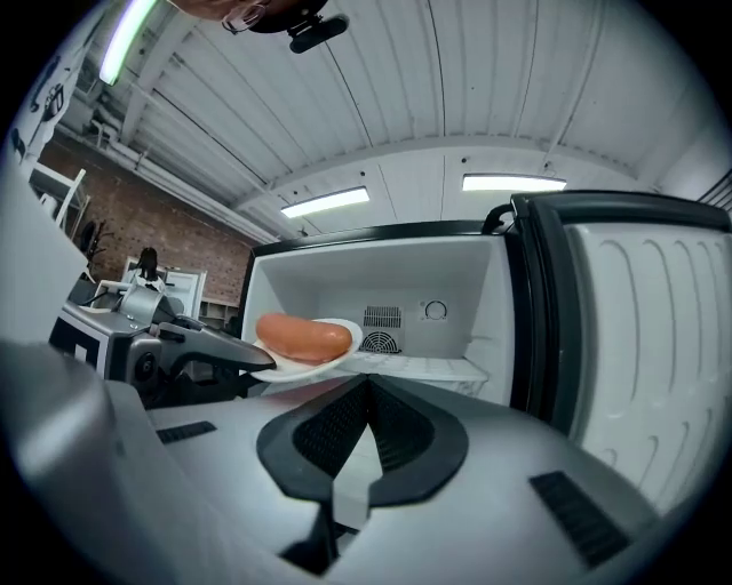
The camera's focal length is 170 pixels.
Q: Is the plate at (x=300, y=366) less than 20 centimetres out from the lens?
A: yes
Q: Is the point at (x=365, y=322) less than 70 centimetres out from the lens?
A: yes
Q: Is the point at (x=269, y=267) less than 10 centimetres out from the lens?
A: no
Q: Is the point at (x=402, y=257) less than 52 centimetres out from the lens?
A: yes
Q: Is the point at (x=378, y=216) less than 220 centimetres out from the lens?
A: no
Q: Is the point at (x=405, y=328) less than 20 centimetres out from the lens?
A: no
